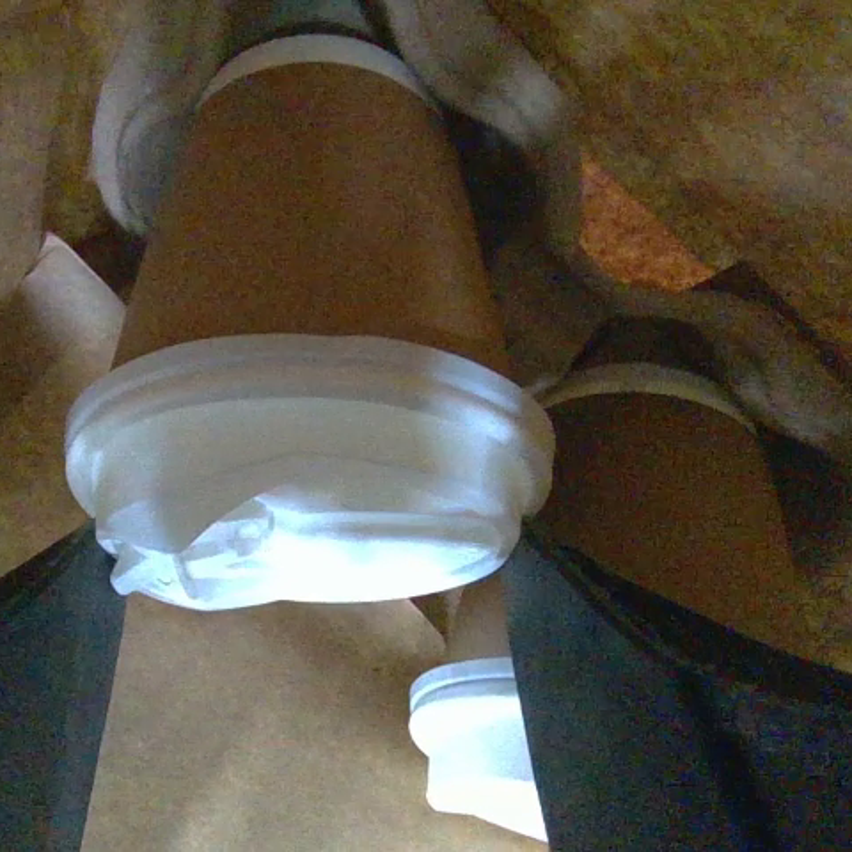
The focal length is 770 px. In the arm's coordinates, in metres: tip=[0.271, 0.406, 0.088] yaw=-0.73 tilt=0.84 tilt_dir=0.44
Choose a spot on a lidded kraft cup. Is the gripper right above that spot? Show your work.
Lidded kraft cup: pixel (311, 233)
Going straight down, the gripper lands at: (312, 529)
Offset right in the picture ≈ -0.003 m
Offset up in the picture ≈ 0.055 m
Picture right, in the arm's axes = (cos(yaw), sin(yaw)) = (cos(-0.73), sin(-0.73)) = (0.745, -0.667)
Picture up, in the arm's axes = (-sin(yaw), cos(yaw)) = (0.667, 0.745)
Move = offset right · picture right + offset up · picture up = -0.003 · (0.745, -0.667) + 0.055 · (0.667, 0.745) = (0.034, 0.043) m
Goal = tip + move = (0.271, 0.406) + (0.034, 0.043) = (0.305, 0.449) m
Distance to move = √(0.034² + 0.043²) = 0.055 m
Lined up (within 0.02 m)? 0.055 ≥ 0.02, so no
